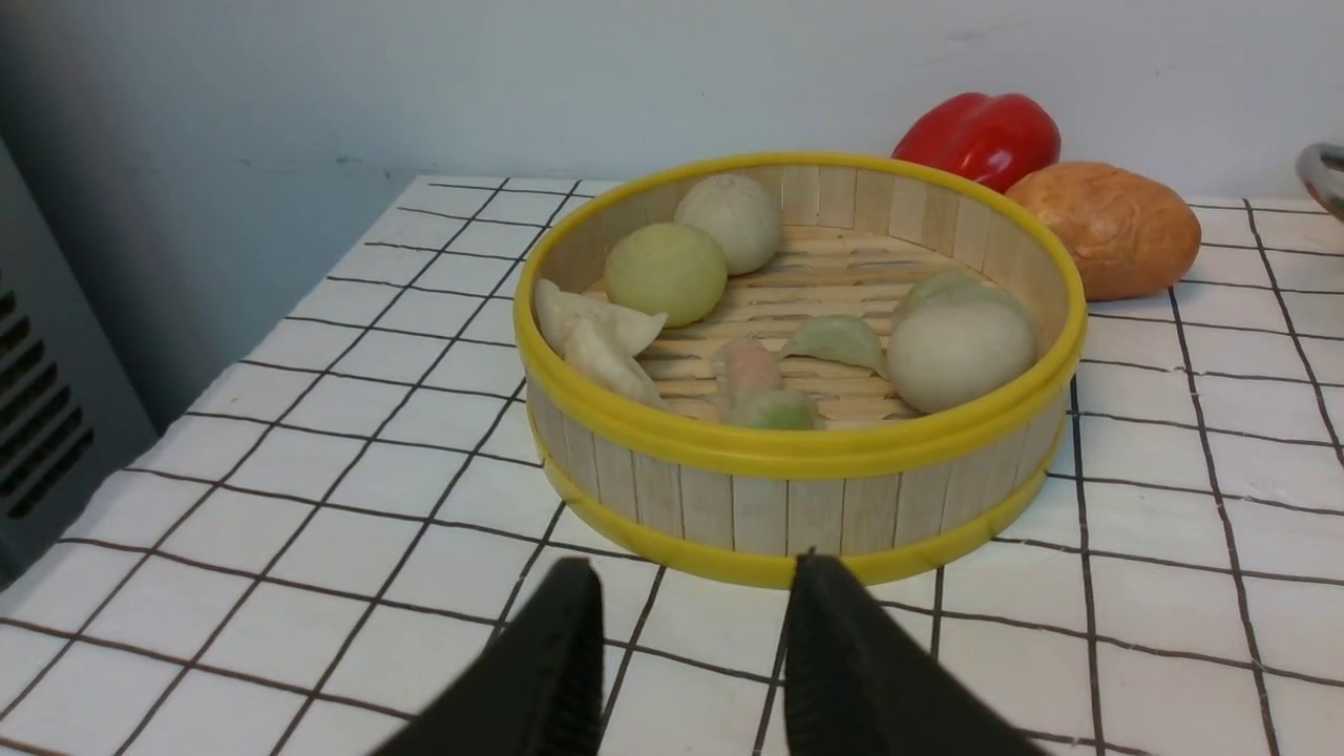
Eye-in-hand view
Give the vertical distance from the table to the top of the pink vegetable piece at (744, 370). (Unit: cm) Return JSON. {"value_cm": 4.1}
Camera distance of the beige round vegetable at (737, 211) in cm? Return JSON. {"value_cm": 42.5}
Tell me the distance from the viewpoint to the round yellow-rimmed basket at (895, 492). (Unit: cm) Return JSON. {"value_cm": 29.9}
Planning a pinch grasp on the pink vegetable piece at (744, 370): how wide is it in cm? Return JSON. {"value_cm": 2.4}
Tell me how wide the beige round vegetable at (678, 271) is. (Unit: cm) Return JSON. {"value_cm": 5.0}
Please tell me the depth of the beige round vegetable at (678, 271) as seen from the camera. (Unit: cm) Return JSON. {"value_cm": 39.0}
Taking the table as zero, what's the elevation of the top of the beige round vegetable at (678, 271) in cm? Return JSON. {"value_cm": 6.0}
